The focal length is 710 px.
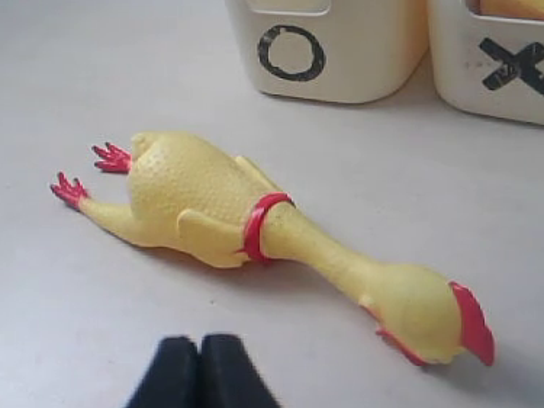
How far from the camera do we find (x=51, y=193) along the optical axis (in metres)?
0.614

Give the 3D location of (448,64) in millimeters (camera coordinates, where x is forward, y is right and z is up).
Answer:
(567, 134, 107)

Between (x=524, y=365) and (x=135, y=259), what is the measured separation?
0.891ft

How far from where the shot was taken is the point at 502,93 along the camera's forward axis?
0.554 m

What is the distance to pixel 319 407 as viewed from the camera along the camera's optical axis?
1.356ft

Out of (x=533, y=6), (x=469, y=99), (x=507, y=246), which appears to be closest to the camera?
(x=507, y=246)

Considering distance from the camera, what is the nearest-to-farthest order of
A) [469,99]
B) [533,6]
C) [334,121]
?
[533,6]
[469,99]
[334,121]

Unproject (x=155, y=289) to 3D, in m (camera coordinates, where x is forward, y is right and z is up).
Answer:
(0.505, -0.083, -0.061)

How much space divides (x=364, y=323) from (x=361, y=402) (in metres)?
0.057

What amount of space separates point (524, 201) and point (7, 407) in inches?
14.53

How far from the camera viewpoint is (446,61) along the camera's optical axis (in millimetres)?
568

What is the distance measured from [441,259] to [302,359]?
0.382 ft

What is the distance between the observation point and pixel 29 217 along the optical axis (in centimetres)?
59.5

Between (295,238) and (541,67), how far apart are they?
21.7 centimetres

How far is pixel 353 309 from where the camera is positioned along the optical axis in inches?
18.15

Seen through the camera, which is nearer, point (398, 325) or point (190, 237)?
point (398, 325)

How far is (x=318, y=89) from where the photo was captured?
63.0 centimetres

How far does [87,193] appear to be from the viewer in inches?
23.73

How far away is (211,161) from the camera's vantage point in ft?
1.629

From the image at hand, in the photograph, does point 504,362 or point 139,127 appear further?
point 139,127

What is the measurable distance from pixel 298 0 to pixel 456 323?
0.311 metres

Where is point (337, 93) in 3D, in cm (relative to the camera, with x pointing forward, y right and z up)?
(62.4, 5.6, 9.5)

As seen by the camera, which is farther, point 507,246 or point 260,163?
point 260,163
